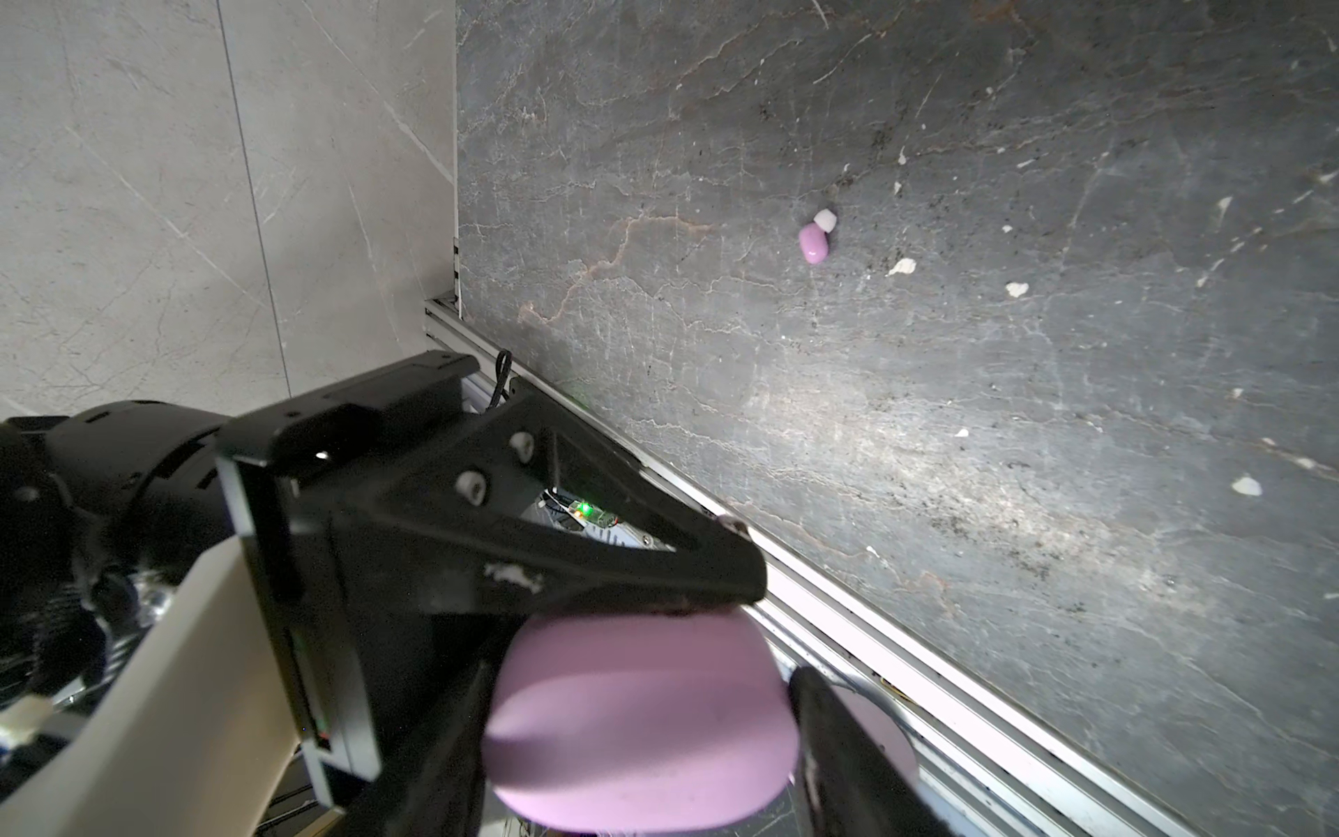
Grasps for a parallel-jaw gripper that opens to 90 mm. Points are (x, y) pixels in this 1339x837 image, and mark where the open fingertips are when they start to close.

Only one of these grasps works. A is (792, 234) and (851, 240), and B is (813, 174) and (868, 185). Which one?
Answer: A

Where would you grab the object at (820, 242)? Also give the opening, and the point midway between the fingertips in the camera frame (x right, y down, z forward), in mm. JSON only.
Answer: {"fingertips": [[792, 229], [850, 243]], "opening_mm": 37, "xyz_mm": [106, -102, 278]}

